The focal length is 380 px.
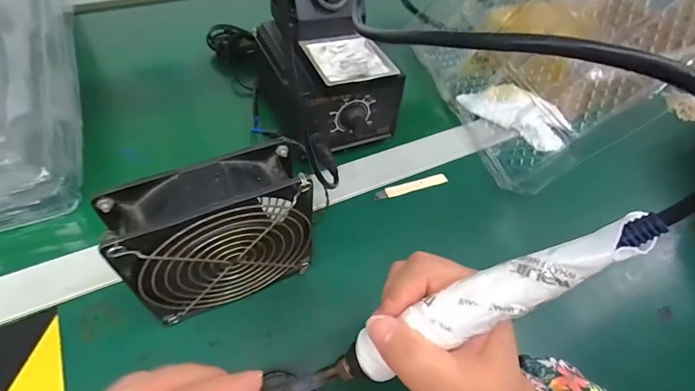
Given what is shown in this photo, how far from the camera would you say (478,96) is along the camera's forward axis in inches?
17.77

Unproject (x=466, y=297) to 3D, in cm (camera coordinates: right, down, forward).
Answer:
(5.2, 4.4, 16.4)

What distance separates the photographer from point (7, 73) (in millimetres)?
297

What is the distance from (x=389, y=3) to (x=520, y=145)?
0.492 m

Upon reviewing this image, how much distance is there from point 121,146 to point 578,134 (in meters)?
0.756

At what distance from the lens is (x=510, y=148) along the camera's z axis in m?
0.404

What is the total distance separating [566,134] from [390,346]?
0.303 m

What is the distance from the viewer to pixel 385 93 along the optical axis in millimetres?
378

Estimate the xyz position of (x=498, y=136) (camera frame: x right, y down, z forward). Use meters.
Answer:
(0.169, -0.066, 0.419)

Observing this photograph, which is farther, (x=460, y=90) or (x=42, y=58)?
(x=460, y=90)

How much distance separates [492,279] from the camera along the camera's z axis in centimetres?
16.1

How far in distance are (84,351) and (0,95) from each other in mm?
197

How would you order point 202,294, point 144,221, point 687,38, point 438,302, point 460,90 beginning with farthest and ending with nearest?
1. point 460,90
2. point 687,38
3. point 202,294
4. point 144,221
5. point 438,302

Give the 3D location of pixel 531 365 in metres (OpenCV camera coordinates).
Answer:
(0.121, 0.112, 0.247)

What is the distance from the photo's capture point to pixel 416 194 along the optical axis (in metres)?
0.396

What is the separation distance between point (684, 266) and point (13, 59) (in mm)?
646

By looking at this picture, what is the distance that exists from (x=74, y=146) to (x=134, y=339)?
0.672 feet

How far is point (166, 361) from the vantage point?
0.273m

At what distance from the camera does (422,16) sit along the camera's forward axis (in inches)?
22.16

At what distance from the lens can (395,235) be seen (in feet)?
1.260

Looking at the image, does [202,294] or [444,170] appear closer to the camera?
[202,294]

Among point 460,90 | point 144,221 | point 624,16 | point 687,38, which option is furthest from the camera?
point 460,90

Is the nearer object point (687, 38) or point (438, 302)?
point (438, 302)
